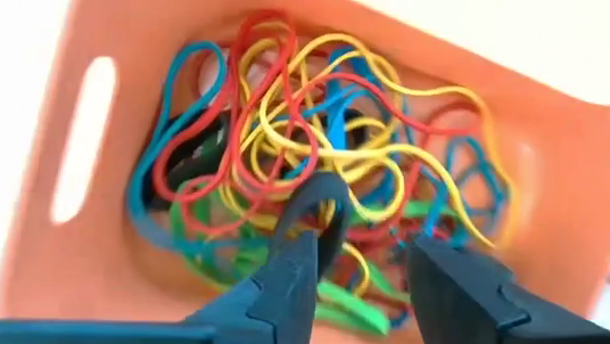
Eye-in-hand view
Seen from the camera, the point at [591, 179] lies at a depth of 0.15 m.
Relative to the camera, the point at [520, 124] sits at a depth of 0.17 m.
The straight-line distance between the point at [499, 250] and the point at [186, 280] is 0.15 m.
The point at [499, 250] sits 0.18 m from the camera.
